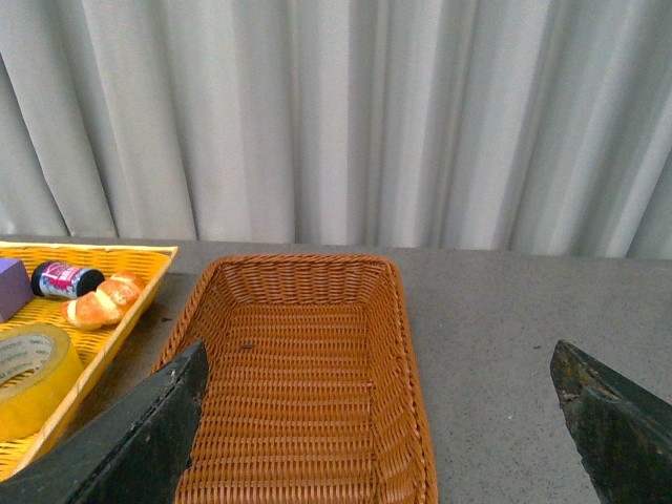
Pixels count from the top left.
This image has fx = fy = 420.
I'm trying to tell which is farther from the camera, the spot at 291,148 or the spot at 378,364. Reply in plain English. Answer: Probably the spot at 291,148.
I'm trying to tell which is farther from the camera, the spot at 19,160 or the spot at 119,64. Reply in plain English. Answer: Probably the spot at 19,160.
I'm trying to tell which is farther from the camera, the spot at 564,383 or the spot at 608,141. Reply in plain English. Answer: Probably the spot at 608,141.
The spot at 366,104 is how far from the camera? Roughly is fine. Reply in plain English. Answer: 635 mm from the camera.
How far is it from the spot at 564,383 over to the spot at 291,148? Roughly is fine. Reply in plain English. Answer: It's about 617 mm.
